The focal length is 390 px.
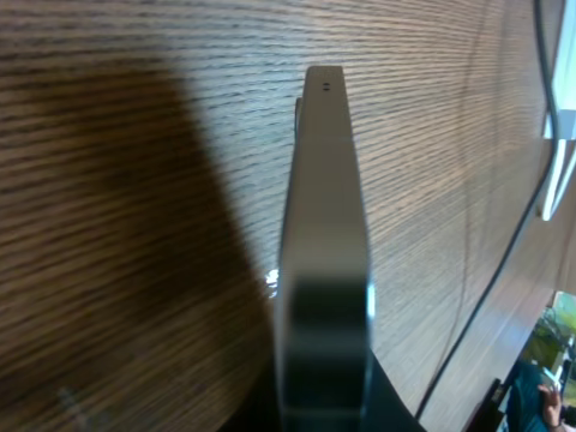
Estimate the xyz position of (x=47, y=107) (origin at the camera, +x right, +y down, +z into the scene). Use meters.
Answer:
(-0.043, -0.020, 0.074)

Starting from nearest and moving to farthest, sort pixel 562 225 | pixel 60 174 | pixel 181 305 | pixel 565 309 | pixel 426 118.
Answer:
pixel 60 174
pixel 181 305
pixel 426 118
pixel 562 225
pixel 565 309

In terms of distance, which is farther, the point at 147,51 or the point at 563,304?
the point at 563,304

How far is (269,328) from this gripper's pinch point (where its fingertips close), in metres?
0.041

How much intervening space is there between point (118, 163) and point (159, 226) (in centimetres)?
1.7

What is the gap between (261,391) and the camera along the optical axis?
0.215ft

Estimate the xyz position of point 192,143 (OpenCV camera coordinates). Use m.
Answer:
(-0.023, -0.017, 0.096)

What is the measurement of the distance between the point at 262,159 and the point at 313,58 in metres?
0.035

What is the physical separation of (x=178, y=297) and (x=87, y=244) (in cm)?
2.8

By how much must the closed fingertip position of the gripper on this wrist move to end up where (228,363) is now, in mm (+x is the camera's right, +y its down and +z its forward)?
(-26, 12, 29)

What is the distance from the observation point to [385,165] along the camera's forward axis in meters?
0.161

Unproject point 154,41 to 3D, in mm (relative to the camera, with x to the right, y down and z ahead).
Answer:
(-28, -37, 84)

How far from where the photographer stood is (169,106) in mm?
89

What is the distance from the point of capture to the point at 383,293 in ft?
0.618

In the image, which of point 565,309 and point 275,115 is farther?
point 565,309

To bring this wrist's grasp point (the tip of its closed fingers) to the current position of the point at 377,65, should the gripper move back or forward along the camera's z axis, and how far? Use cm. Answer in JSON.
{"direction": "forward", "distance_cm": 4.5}

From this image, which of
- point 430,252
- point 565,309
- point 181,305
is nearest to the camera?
point 181,305

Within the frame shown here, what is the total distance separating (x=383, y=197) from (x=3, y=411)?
0.450 ft

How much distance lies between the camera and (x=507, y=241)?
0.348 m

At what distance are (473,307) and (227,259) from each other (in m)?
0.281

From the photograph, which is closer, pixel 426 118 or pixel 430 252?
pixel 426 118

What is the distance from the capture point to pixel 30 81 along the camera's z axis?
0.071 m

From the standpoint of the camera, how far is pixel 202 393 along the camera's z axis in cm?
11.8

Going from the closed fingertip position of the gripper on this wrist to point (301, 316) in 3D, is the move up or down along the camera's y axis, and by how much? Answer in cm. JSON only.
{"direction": "up", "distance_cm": 2.0}

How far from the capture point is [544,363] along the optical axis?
75.84 inches

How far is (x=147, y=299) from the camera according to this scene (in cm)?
9.8
